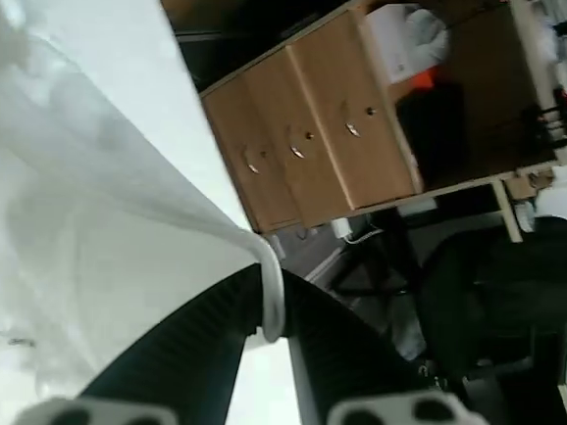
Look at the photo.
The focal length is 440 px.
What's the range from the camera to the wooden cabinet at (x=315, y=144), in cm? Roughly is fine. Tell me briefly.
The camera sees the wooden cabinet at (x=315, y=144) at a depth of 140 centimeters.

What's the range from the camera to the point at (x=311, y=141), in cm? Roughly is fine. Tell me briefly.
The camera sees the point at (x=311, y=141) at a depth of 140 centimeters.

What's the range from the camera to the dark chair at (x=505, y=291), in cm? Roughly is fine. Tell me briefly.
The camera sees the dark chair at (x=505, y=291) at a depth of 185 centimeters.

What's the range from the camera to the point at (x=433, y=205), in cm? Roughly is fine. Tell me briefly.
The camera sees the point at (x=433, y=205) at a depth of 214 centimeters.

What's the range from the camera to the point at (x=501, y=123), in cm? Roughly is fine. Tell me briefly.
The camera sees the point at (x=501, y=123) at a depth of 143 centimeters.

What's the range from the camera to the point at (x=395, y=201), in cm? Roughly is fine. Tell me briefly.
The camera sees the point at (x=395, y=201) at a depth of 135 centimeters.

